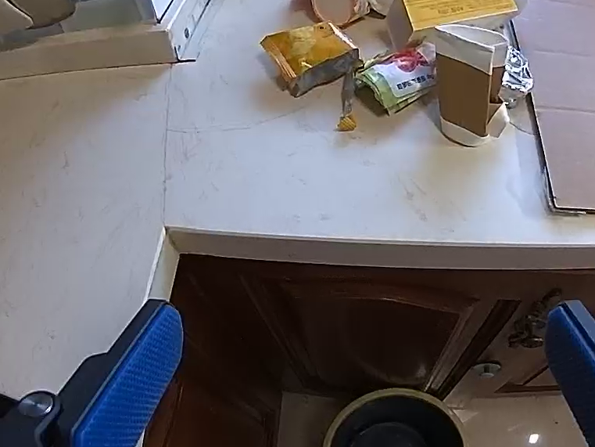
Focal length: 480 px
> Counting pixel columns from the left edge, does the green packet @ (400,77) come before the middle column?
(A) no
(B) yes
(A)
> In a copy of this image mirrored left-to-right, is the green packet @ (400,77) to the right or left of the yellow packet @ (310,55)?
(A) left
(B) right
(A)
